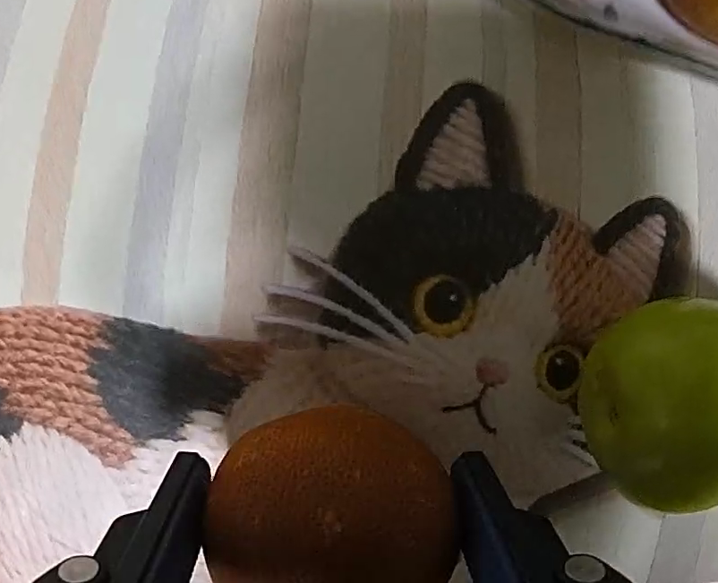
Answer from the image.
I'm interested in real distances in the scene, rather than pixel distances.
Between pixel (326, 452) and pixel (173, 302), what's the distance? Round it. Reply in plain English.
I get 0.07 metres.
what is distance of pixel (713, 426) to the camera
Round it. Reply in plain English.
Somewhere near 0.10 metres.
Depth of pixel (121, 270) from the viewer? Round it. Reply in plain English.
Around 0.14 metres.
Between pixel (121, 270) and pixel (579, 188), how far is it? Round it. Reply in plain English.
Approximately 0.13 metres.
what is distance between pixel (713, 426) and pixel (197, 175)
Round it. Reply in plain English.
Best guess: 0.14 metres.
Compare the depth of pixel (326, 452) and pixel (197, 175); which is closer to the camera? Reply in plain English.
That would be pixel (326, 452).
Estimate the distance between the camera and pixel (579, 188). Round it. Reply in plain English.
0.15 metres or so.
